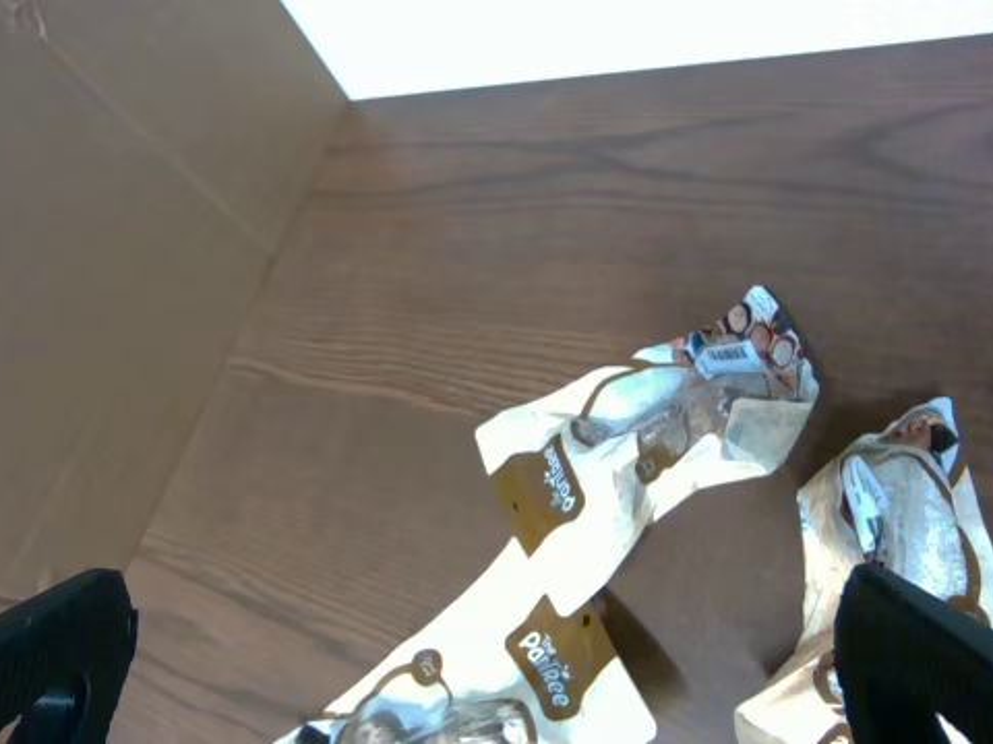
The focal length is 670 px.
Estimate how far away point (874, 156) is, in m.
0.478
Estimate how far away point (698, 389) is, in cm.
41.2
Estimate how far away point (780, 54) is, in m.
0.554
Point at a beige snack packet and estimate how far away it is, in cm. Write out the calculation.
Location: (673, 424)
Endpoints: (514, 523), (812, 375)
Size in pixels = √((812 - 514)² + (523 - 375)²) = 333 px
True size ≈ 20.4 cm
Depth = focal length × true size / size in pixels = 670 × 20.4 / 333 = 41.0 cm
